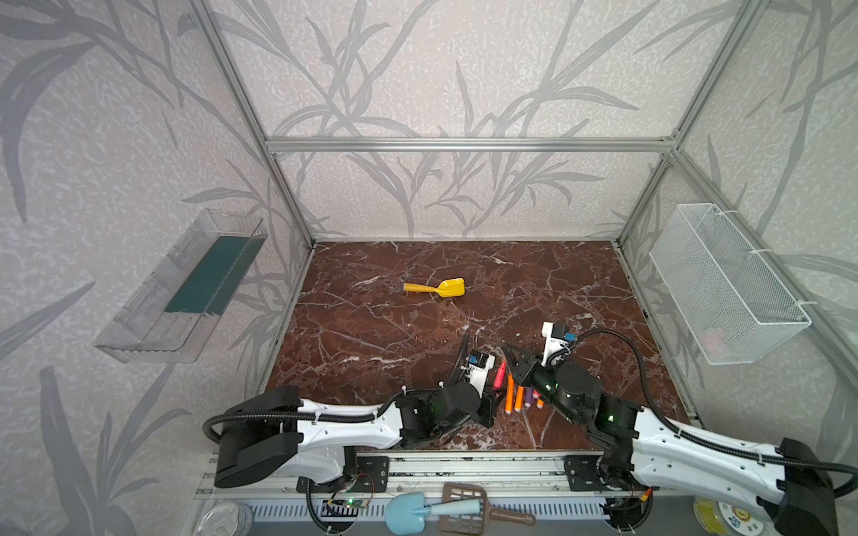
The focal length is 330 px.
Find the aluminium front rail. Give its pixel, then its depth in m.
(589, 473), 0.746 m
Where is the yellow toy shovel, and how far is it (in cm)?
(451, 287), 109.9 cm
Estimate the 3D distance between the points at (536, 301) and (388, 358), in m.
0.499
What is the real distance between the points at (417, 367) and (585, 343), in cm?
49.9
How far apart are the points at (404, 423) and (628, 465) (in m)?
0.443
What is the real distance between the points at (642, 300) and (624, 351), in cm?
24.4
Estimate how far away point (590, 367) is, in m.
0.926
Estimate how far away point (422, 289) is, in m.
1.084
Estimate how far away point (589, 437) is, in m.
0.567
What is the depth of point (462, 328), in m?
1.001
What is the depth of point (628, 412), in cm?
57.0
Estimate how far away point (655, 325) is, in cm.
106.1
